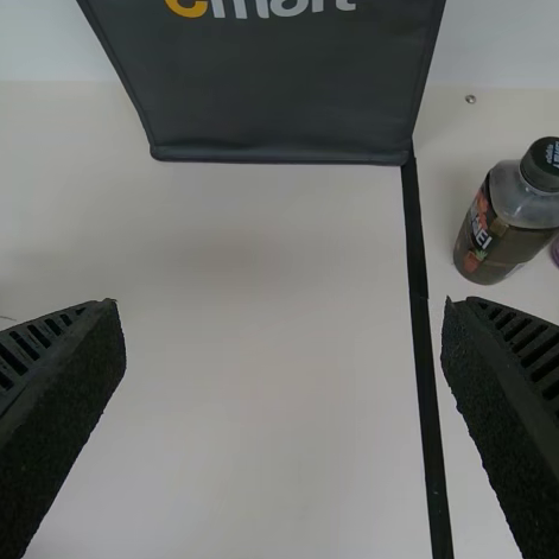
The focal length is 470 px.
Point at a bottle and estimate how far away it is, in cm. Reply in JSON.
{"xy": [520, 208], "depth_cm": 36.9}
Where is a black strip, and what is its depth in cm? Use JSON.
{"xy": [412, 204], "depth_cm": 52.4}
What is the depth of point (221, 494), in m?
0.395
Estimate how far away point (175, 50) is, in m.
0.415
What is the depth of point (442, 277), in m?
0.486
